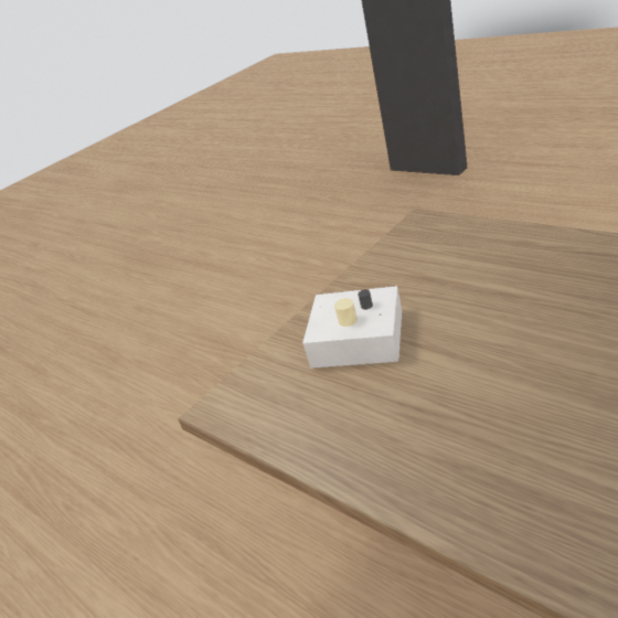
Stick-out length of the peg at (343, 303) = 3.7 centimeters
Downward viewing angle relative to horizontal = 33 deg
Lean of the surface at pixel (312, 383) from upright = 90 deg
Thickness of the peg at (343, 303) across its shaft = 3.5 centimeters
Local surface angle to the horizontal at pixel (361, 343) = 88 deg
